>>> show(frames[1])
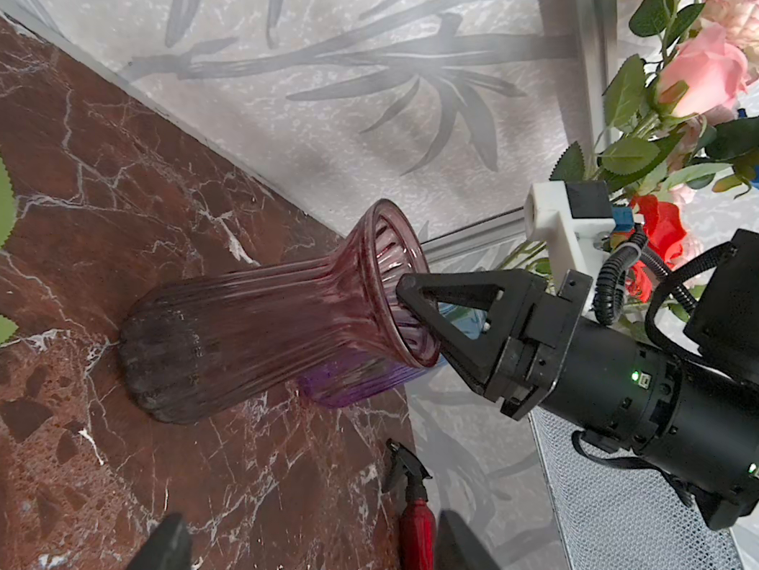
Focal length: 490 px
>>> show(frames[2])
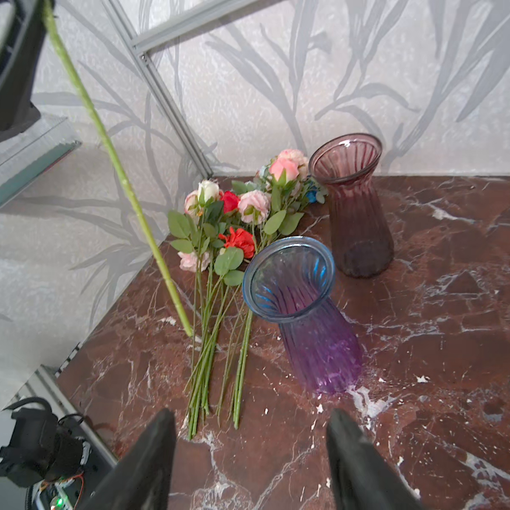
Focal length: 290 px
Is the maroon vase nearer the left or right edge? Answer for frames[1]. Left
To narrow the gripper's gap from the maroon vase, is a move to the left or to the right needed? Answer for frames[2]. Right
